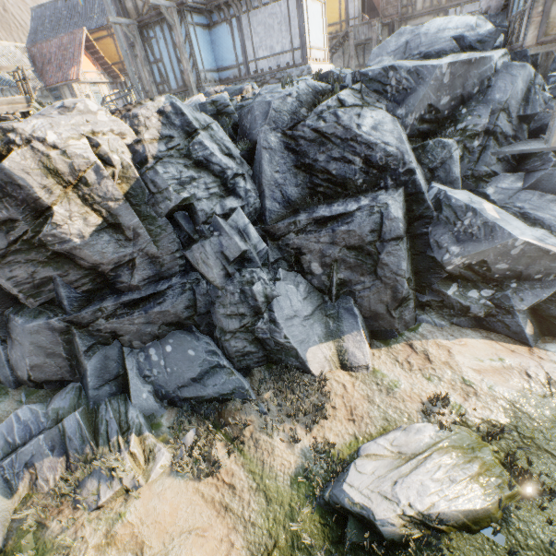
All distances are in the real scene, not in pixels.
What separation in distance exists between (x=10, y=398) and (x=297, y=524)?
9.23m

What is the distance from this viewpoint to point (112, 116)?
758 cm

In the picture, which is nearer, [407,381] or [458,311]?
[407,381]

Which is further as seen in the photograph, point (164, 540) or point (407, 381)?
point (407, 381)

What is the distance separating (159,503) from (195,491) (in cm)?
77

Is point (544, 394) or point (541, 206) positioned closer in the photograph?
point (544, 394)

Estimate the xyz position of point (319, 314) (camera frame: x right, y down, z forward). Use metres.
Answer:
(1.32, 1.19, 9.42)

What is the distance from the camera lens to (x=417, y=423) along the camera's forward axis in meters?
7.53

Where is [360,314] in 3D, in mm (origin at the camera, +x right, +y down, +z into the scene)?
(2746, 1229, 9767)

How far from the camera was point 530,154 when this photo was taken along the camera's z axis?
38.8 ft

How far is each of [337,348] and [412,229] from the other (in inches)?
183

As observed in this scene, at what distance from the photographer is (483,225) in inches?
363

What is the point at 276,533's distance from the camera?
241 inches

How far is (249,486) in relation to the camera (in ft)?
22.5

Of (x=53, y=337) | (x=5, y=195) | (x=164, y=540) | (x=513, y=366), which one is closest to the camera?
(x=164, y=540)

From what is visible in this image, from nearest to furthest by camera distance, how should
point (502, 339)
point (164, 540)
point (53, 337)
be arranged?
point (164, 540)
point (53, 337)
point (502, 339)

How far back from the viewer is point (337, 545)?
5890 mm

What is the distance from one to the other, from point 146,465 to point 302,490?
12.5ft

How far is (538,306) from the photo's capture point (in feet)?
35.2

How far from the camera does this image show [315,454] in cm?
714

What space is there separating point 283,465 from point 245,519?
4.45 ft

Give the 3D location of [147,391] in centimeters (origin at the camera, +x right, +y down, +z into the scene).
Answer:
(-386, 335, 863)

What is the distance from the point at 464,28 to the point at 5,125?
15156 mm
